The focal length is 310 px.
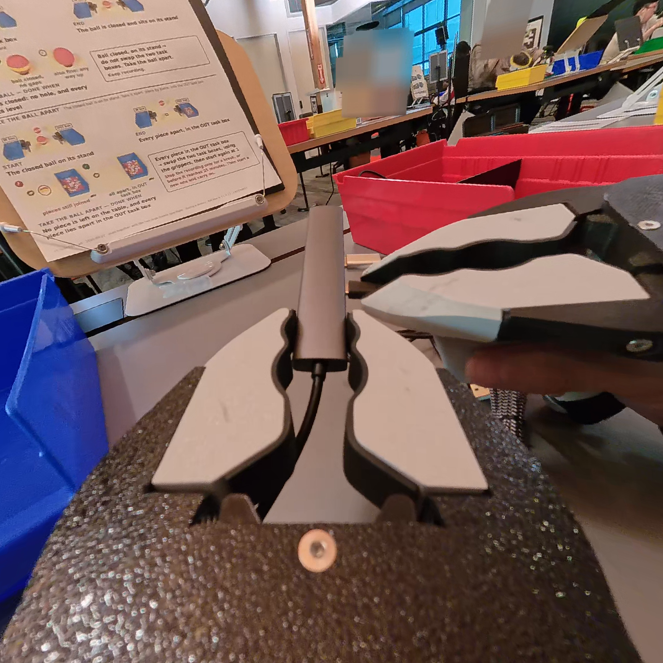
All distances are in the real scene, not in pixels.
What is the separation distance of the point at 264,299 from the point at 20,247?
25.6cm

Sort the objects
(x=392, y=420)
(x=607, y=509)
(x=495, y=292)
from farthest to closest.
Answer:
(x=607, y=509), (x=495, y=292), (x=392, y=420)

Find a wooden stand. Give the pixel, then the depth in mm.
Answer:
(111, 102), 347 mm

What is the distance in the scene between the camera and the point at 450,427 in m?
0.075

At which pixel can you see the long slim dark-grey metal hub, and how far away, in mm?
(321, 285), 142 mm

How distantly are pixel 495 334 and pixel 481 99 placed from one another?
3.621m

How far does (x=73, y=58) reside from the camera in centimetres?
33.6

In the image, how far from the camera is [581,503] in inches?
6.01

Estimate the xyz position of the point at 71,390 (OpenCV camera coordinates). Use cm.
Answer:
(-18.0, 4.1, 20.5)

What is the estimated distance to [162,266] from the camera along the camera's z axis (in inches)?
80.56

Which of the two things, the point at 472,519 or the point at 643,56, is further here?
the point at 643,56

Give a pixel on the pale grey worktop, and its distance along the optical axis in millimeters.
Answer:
(210,329), 359 millimeters

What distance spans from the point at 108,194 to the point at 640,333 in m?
0.446

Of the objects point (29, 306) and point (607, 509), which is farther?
point (29, 306)

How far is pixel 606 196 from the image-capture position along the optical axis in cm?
13.4

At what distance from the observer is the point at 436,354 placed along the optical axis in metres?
0.255

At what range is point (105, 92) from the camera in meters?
0.346

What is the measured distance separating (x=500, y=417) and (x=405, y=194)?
0.816ft

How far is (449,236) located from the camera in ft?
0.469

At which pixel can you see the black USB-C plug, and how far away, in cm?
(354, 288), 14.4 cm

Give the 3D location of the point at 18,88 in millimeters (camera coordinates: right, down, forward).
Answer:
(-325, -252, 314)
